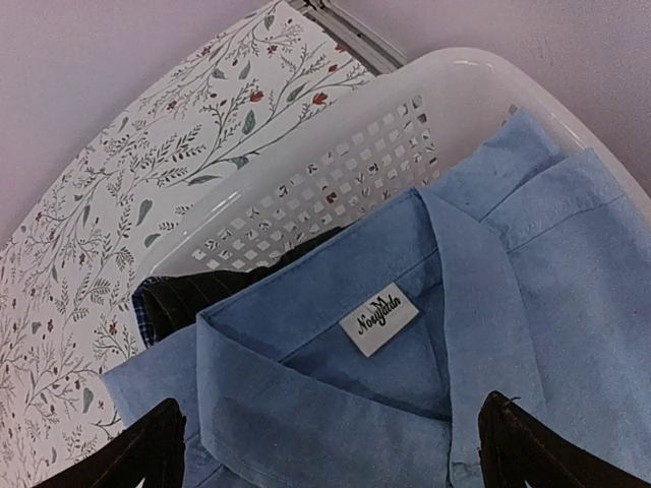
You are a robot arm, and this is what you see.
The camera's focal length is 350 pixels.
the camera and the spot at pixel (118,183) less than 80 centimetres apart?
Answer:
Yes.
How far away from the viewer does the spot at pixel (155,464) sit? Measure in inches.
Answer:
2.9 inches.
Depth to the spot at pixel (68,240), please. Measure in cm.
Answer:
37.1 centimetres.
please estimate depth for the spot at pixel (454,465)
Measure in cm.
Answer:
11.5 centimetres.
